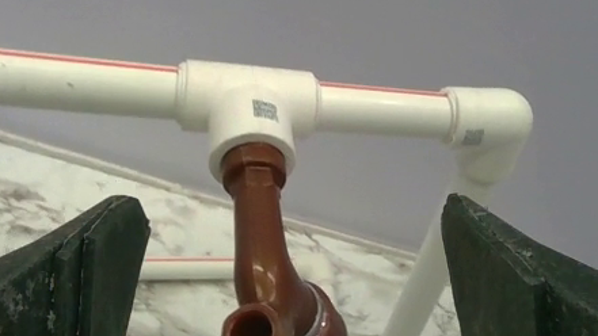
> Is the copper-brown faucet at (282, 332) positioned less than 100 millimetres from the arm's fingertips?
Yes.
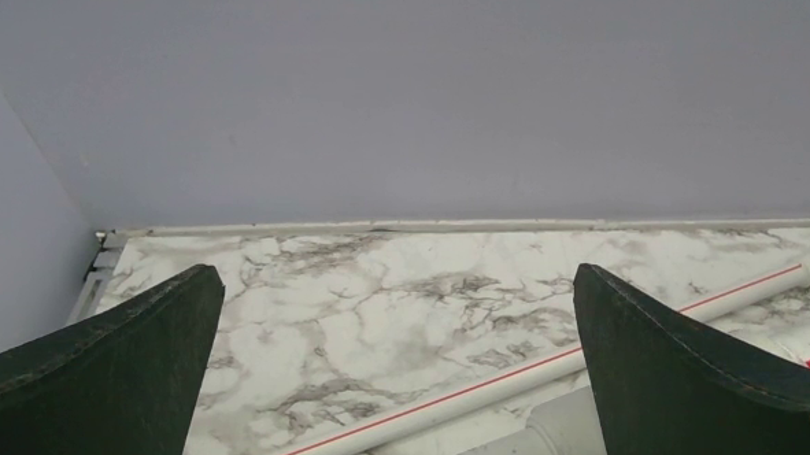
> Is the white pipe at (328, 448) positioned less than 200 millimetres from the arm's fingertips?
No.
